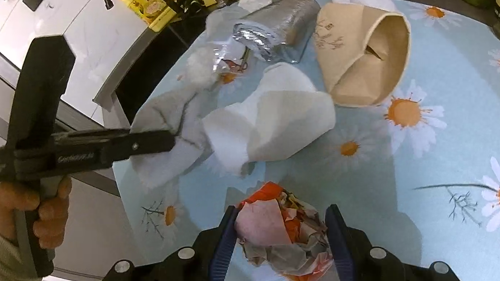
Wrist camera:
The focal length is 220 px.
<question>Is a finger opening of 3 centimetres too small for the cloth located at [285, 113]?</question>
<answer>Yes.</answer>
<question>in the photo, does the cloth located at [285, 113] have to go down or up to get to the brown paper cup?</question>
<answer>up</answer>
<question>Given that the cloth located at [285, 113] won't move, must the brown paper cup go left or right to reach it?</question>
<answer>left</answer>
